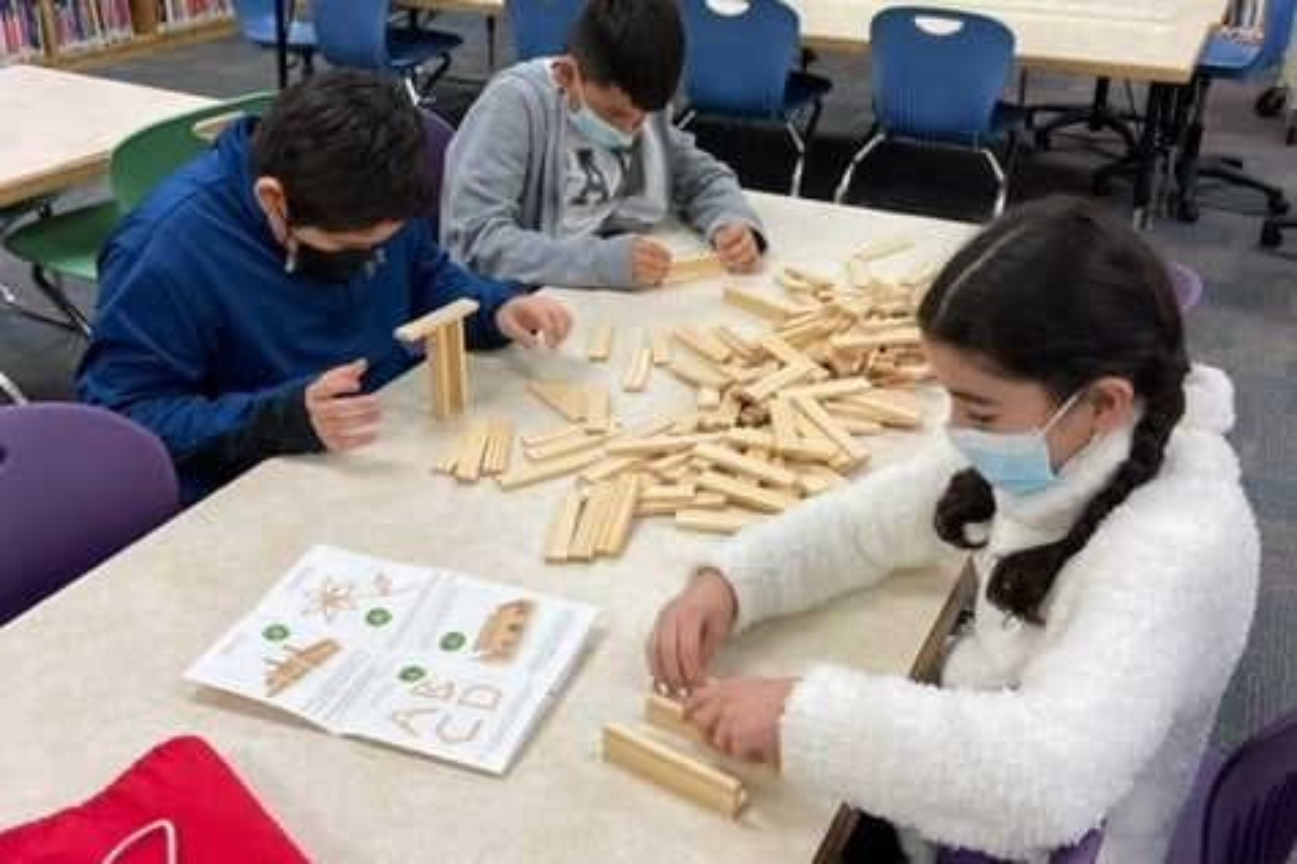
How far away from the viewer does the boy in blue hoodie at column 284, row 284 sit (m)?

Roughly 2.249 meters.

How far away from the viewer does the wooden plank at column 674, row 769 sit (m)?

Roughly 1.600 meters.

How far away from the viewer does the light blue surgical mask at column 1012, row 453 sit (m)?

Roughly 1.706 meters.

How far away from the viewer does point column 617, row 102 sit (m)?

Roughly 2.649 meters.

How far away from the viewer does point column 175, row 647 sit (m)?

Roughly 1.743 meters.

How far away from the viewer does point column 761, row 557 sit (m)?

Roughly 1.818 meters.

